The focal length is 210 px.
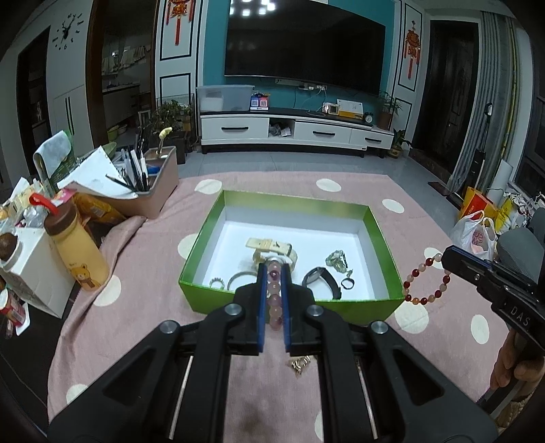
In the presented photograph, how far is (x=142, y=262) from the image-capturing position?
0.31m

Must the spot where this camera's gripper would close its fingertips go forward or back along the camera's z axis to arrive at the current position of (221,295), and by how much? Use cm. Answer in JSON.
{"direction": "forward", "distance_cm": 8.3}

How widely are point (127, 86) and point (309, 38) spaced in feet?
9.43

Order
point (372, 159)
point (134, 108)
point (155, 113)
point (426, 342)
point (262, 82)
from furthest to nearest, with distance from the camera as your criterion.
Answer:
point (134, 108), point (372, 159), point (262, 82), point (155, 113), point (426, 342)

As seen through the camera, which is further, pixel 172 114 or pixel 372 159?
pixel 372 159

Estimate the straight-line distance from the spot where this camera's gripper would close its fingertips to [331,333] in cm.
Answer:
6.9

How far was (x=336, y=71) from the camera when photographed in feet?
5.58

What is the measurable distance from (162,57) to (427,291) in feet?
7.81

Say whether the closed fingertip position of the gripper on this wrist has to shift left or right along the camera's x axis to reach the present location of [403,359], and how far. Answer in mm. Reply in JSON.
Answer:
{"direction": "right", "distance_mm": 45}

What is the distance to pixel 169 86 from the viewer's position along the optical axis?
5.133ft

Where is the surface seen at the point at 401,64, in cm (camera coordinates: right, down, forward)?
(155.7, -182.4, 166.1)

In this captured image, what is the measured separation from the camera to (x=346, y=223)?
392 millimetres

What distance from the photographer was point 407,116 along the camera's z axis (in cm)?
211.6

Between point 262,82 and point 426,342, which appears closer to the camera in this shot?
point 426,342

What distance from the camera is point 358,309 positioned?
8.53 inches

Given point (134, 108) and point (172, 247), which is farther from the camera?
point (134, 108)

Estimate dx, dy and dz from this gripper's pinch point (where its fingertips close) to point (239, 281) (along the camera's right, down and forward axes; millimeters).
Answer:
(-49, 64, 170)

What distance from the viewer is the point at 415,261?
35.4 cm

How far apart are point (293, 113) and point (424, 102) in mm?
1967

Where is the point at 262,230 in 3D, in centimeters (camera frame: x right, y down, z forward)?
(-1.8, 2.7, 39.9)

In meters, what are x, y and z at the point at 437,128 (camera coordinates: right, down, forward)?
(2.318, -1.234, 2.067)

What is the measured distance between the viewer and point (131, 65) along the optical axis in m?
2.33

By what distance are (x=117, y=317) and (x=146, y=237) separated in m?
0.18

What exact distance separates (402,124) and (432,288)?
8.875ft

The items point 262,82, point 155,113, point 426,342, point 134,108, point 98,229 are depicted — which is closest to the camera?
point 426,342

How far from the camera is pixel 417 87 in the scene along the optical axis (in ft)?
6.07

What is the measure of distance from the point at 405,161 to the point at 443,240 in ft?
8.03
